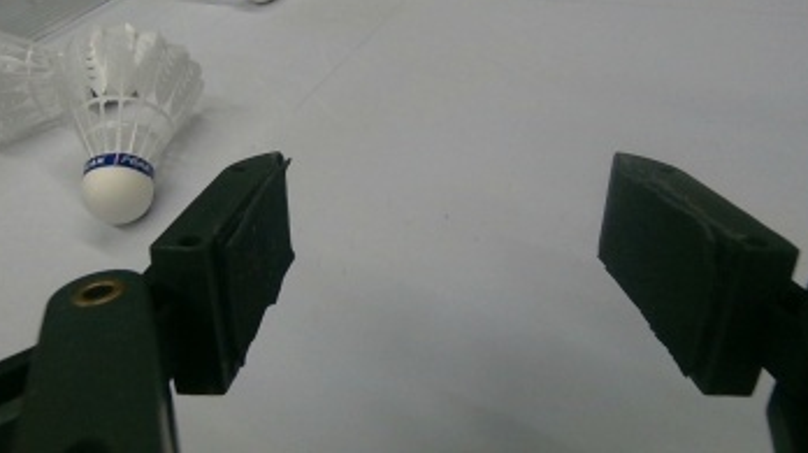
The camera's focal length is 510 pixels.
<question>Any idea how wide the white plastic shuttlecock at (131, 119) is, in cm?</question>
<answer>5.0 centimeters</answer>
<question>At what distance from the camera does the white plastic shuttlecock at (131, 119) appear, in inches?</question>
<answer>8.0 inches</answer>
